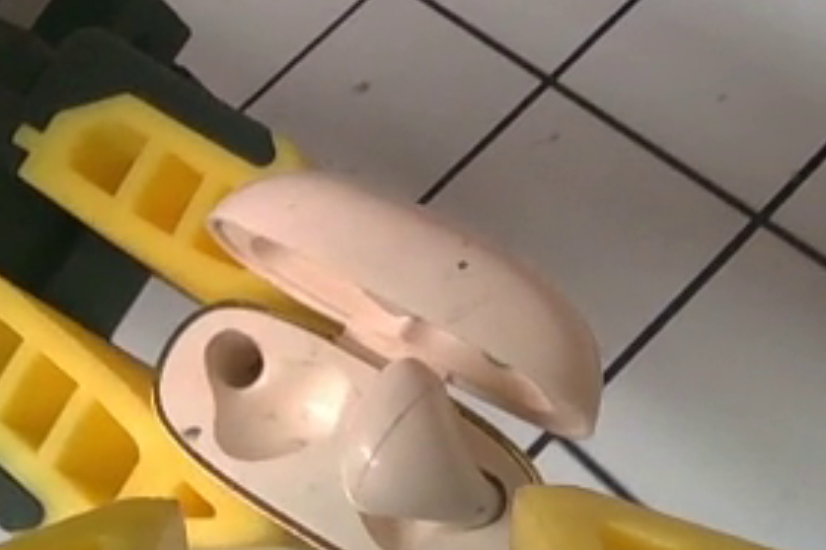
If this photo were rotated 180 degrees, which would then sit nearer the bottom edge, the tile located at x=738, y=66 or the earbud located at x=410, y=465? The tile.
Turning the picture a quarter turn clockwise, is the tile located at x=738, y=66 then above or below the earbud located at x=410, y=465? Below.
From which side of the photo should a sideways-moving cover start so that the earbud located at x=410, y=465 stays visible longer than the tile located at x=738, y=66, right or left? Right.
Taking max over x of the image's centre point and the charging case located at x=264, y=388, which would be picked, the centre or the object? The centre.
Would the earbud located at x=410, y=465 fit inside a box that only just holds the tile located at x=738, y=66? Yes.
